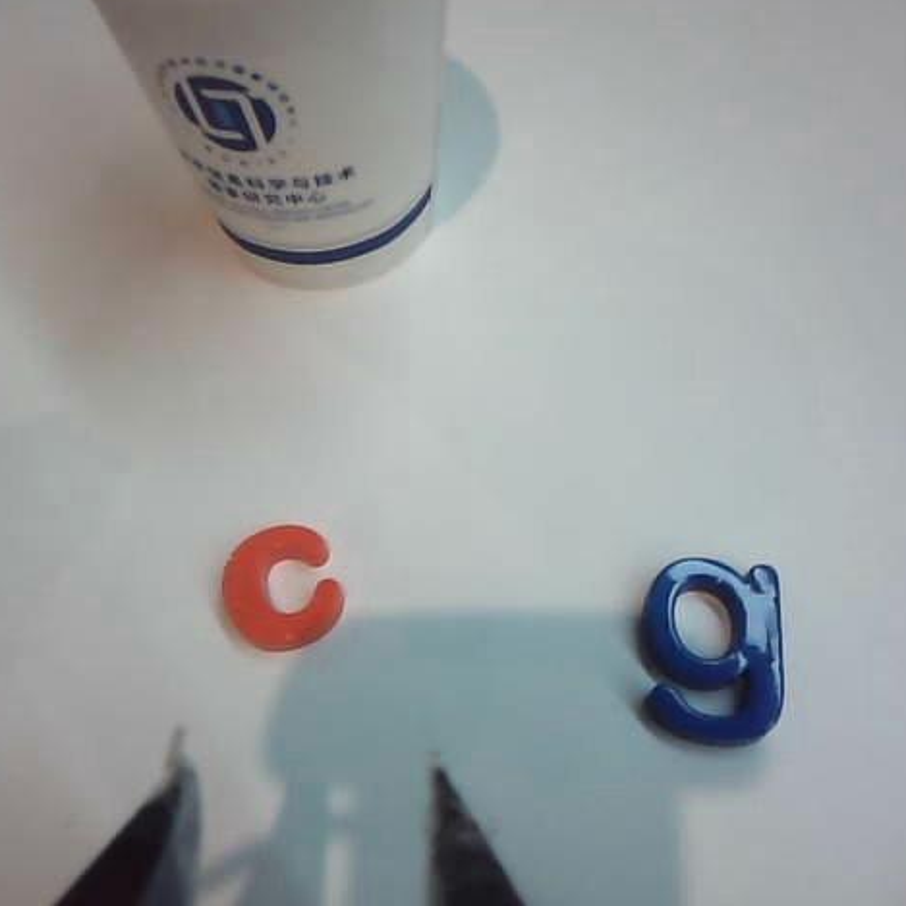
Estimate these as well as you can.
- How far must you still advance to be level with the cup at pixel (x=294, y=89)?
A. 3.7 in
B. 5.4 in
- A. 3.7 in
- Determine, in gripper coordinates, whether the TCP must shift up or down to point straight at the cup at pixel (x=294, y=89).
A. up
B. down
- A. up
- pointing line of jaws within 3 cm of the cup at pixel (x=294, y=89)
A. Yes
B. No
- B. No
